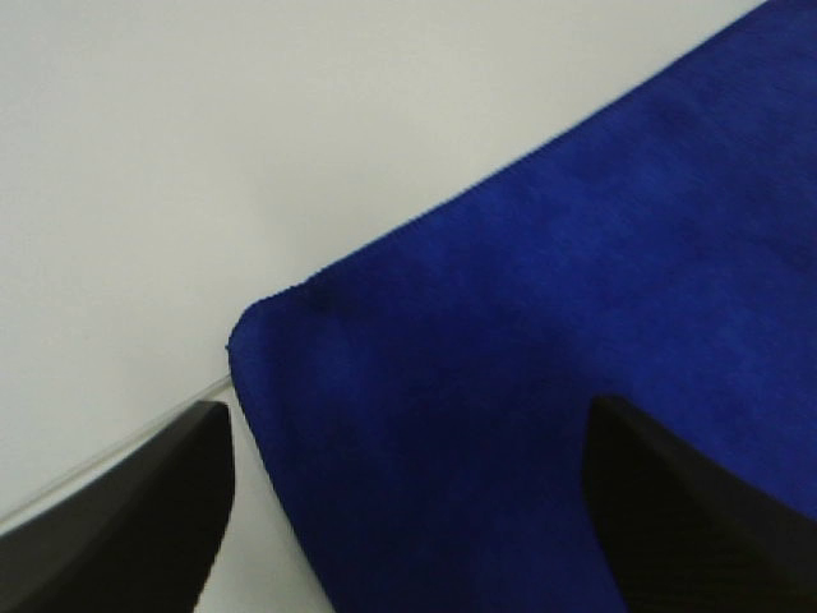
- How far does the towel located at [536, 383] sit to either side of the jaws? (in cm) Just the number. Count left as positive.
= -4.5
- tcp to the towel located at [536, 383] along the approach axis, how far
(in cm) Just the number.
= 8.2
